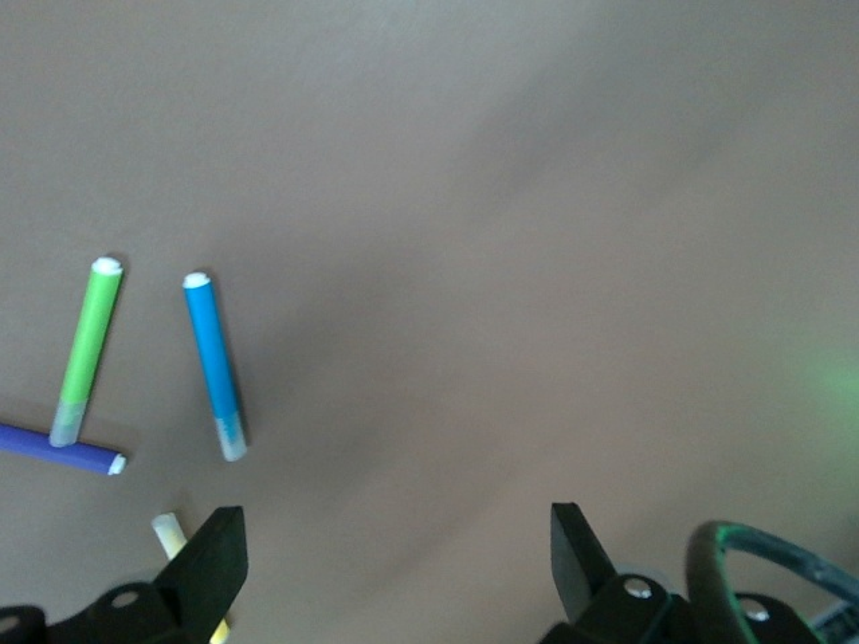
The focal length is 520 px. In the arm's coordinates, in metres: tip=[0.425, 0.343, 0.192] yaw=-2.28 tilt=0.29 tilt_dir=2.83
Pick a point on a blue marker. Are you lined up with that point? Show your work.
Blue marker: at (216, 362)
Going straight down, the gripper lands at: (377, 303)
Gap right in the picture ≈ -0.105 m
Gap up in the picture ≈ -0.030 m
Picture right, in the arm's axes = (cos(yaw), sin(yaw)) = (cos(-2.28), sin(-2.28)) = (-0.651, -0.759)
Picture up, in the arm's axes = (-sin(yaw), cos(yaw)) = (0.759, -0.651)
Move = gap right · picture right + gap up · picture up = -0.105 · (-0.651, -0.759) + (-0.030) · (0.759, -0.651) = (0.046, 0.099) m
Target = tip + move = (0.425, 0.343) + (0.046, 0.099) = (0.471, 0.442) m
Length of the move = √(0.046² + 0.099²) = 0.109 m
Lined up (within 0.02 m)? 0.109 ≥ 0.02, so no
